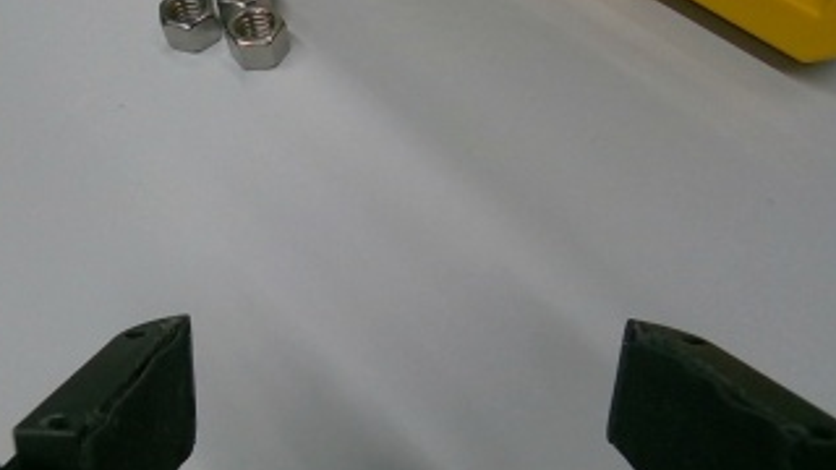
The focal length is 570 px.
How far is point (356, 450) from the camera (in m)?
0.152
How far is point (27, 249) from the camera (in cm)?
18.5
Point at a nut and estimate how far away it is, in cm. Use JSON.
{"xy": [257, 27], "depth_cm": 21.3}
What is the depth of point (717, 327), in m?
0.159
